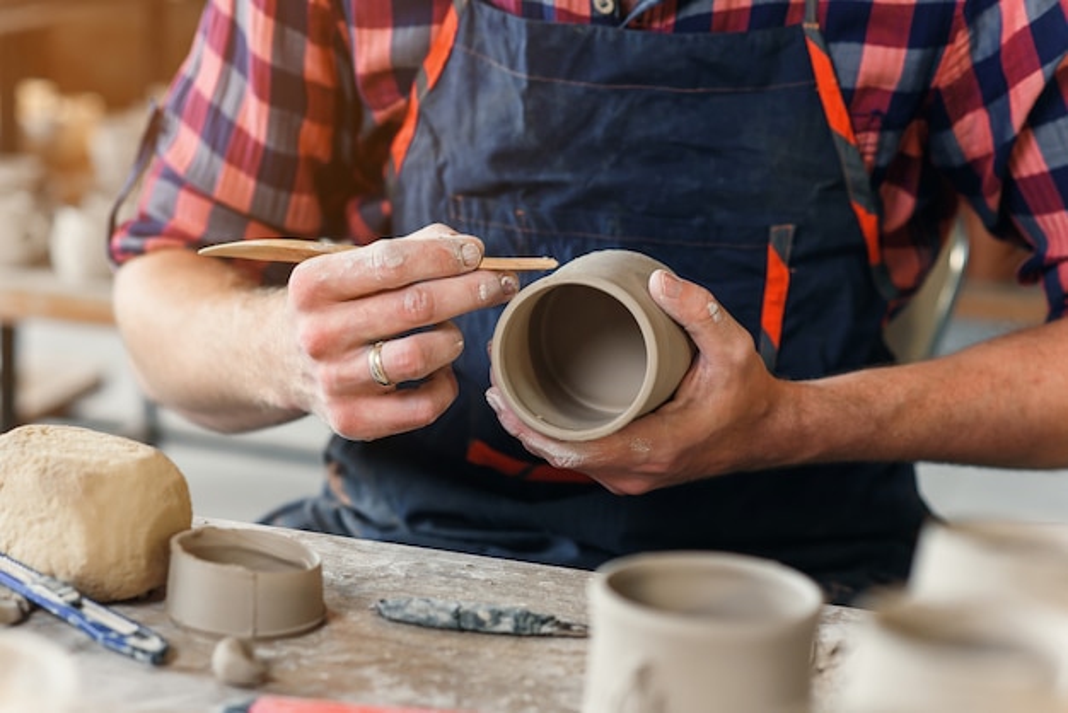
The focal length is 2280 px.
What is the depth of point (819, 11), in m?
1.23
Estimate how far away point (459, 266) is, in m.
1.06
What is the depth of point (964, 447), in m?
1.26
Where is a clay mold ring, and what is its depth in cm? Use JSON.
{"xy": [244, 584], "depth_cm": 96.8}
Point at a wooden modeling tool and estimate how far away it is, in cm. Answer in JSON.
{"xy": [328, 248], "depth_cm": 104.9}
